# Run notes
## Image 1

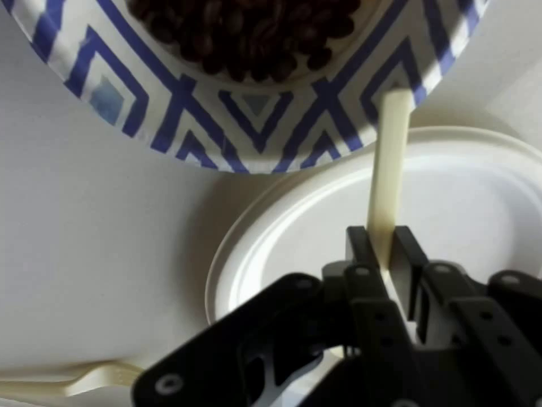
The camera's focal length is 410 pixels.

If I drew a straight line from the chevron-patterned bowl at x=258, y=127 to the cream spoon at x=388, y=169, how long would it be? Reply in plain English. I'd say 5.8 centimeters.
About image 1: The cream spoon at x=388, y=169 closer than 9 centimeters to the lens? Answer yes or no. no
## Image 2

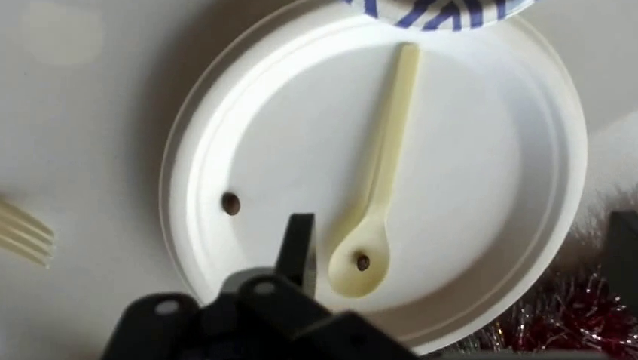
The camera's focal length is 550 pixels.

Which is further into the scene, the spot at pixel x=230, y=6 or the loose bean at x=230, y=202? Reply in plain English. The loose bean at x=230, y=202 is more distant.
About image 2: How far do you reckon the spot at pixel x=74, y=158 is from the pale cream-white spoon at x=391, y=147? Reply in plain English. Close to 15.4 centimeters.
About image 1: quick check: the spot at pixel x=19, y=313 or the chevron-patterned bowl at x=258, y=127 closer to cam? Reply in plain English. The closer one is the chevron-patterned bowl at x=258, y=127.
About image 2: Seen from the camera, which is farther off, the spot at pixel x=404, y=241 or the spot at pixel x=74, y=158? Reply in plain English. Probably the spot at pixel x=404, y=241.
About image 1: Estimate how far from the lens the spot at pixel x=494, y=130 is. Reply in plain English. Its depth is about 20.7 centimeters.
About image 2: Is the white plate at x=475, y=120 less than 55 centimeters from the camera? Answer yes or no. yes
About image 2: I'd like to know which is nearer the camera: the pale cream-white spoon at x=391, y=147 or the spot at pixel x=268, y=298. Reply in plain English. The spot at pixel x=268, y=298 is nearer.
